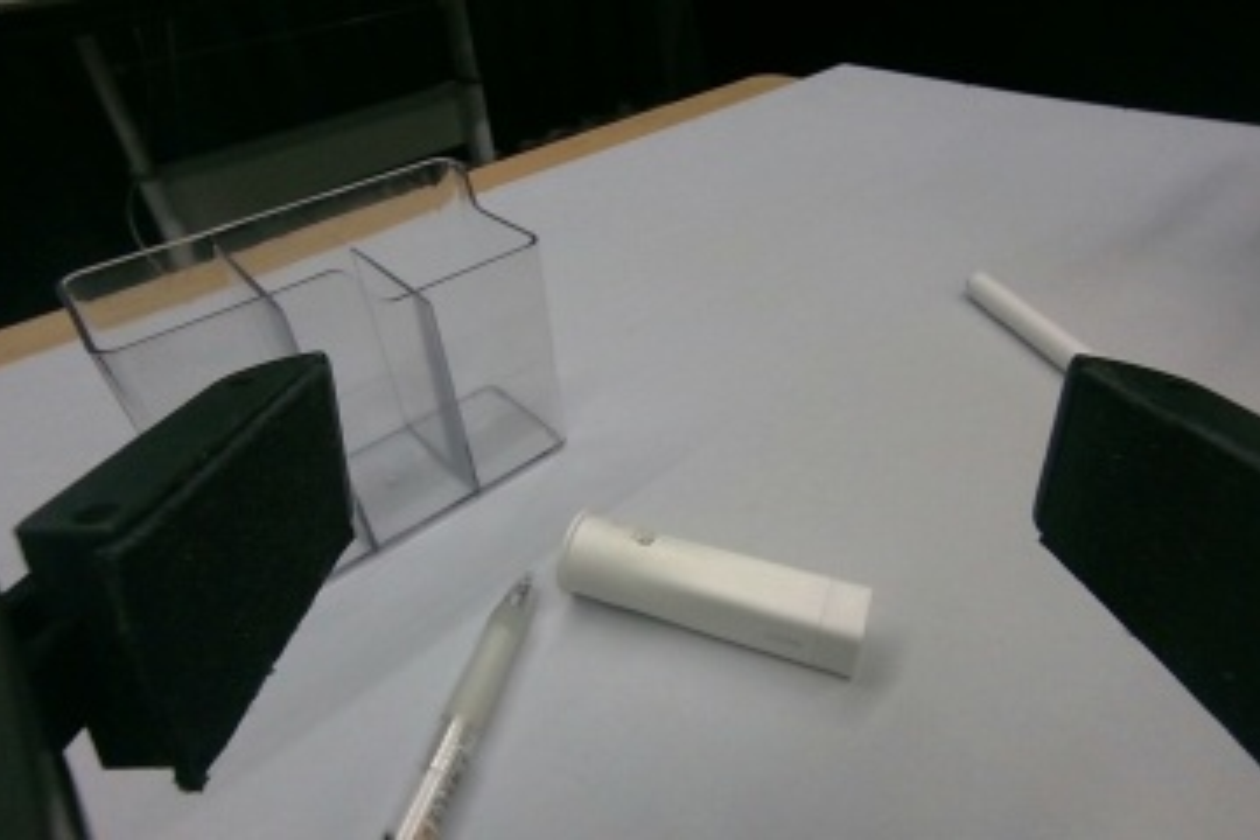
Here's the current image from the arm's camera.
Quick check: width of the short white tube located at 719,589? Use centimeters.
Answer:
2.4
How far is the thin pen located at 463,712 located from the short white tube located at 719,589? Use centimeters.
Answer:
7.8
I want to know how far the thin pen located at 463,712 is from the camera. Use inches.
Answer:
8.1
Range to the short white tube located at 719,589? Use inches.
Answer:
8.5
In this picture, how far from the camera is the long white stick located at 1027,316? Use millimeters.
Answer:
331
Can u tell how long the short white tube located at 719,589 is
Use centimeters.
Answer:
9.0
